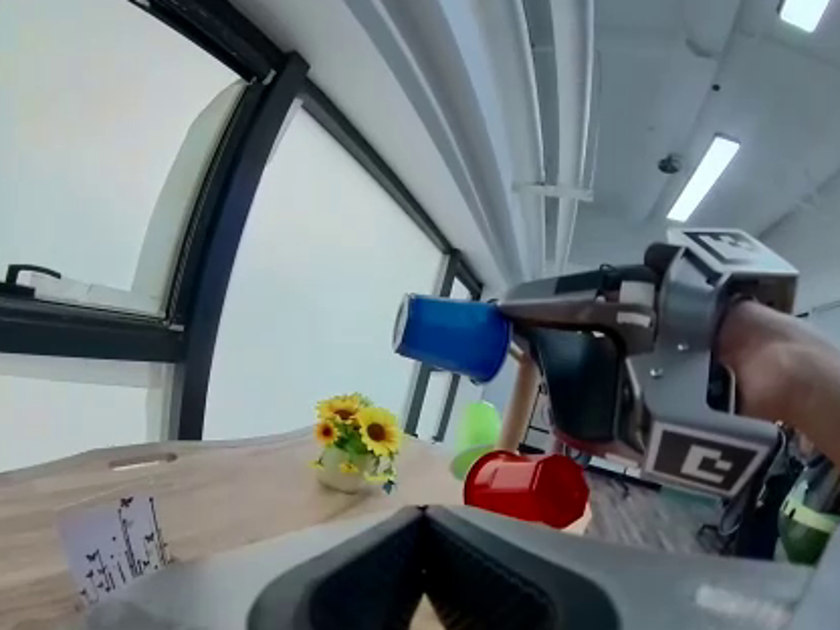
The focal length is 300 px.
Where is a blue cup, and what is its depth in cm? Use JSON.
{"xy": [461, 338], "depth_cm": 22.3}
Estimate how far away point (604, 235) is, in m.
3.33
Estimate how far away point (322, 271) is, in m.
1.17
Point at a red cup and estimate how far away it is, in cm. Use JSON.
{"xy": [542, 489], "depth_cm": 18.1}
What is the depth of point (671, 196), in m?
2.49
